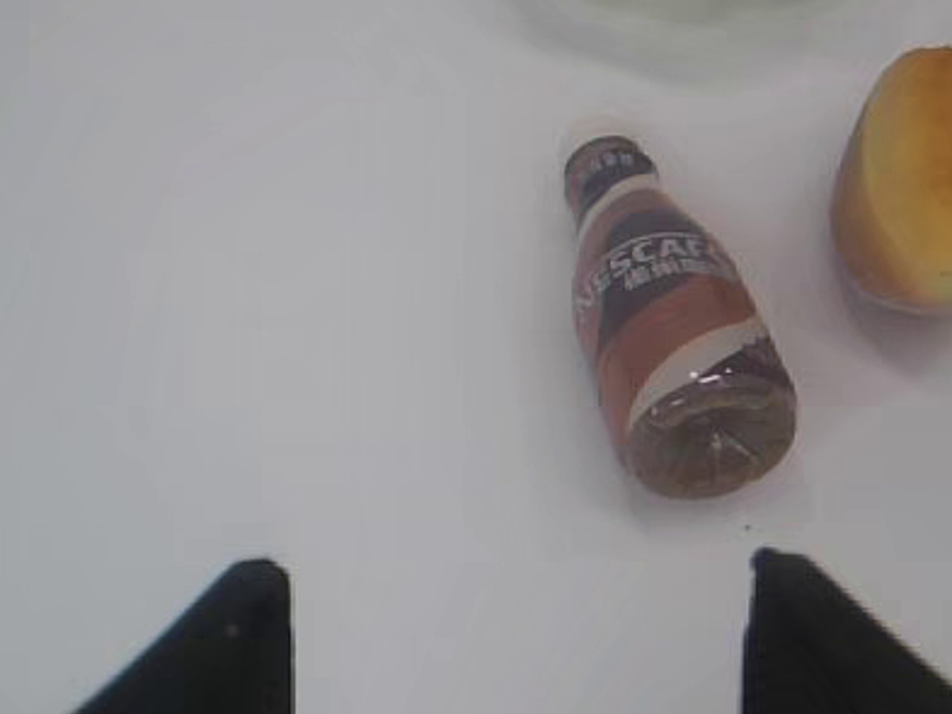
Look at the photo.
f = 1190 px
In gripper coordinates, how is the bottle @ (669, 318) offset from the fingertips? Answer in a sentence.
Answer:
It's 2.0 in to the right, 2.2 in down and 9.5 in forward in the gripper's frame.
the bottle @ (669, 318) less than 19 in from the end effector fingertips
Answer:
Yes.
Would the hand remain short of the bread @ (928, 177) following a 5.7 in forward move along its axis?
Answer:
Yes.
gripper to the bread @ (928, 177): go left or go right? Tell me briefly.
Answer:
Right, that's it.
